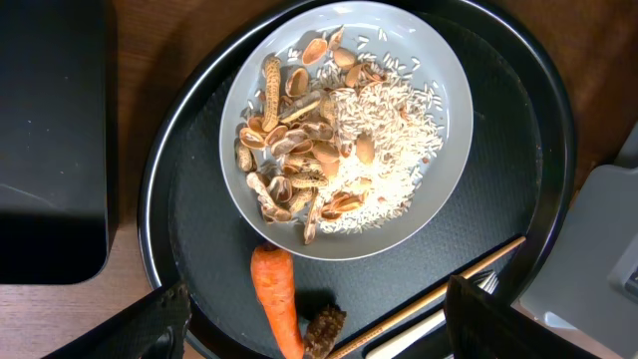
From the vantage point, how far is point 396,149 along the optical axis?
0.791 ft

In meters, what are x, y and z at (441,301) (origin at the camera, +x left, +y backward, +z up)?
(-0.122, -0.325, -0.123)

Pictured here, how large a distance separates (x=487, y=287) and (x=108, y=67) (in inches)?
14.59

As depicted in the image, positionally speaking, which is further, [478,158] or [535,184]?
[535,184]

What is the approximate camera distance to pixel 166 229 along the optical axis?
9.44 inches

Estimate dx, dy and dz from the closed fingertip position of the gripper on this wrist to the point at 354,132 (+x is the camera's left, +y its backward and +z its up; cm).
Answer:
(-2.4, -12.6, 6.6)

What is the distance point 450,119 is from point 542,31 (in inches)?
4.13

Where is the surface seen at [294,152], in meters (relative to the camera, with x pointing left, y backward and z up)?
(0.018, -0.225, 0.019)

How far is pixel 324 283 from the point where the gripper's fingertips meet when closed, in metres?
0.202

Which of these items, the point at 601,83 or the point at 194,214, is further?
the point at 601,83

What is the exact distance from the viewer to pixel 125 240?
24.3cm

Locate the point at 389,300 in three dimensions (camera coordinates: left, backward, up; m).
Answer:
(-0.067, -0.311, -0.116)

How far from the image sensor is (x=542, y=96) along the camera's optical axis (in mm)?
266

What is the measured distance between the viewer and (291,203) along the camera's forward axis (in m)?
0.239

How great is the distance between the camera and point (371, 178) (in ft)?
0.788

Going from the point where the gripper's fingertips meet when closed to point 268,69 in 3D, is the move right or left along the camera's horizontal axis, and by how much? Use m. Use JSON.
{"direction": "left", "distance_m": 0.032}

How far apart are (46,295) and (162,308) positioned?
0.803 feet

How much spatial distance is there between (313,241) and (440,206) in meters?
0.105

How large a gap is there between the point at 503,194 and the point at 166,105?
0.293m

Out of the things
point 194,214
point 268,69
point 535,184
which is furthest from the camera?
point 535,184

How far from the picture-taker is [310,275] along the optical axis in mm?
282

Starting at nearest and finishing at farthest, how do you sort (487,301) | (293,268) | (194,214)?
(487,301), (194,214), (293,268)

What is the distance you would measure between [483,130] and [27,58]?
1.061 ft

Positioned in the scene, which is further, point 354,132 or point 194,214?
point 194,214

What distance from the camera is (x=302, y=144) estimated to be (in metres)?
0.223

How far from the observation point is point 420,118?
0.245 m

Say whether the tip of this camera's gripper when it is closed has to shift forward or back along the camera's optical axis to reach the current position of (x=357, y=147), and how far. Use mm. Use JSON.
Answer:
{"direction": "forward", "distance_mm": 127}
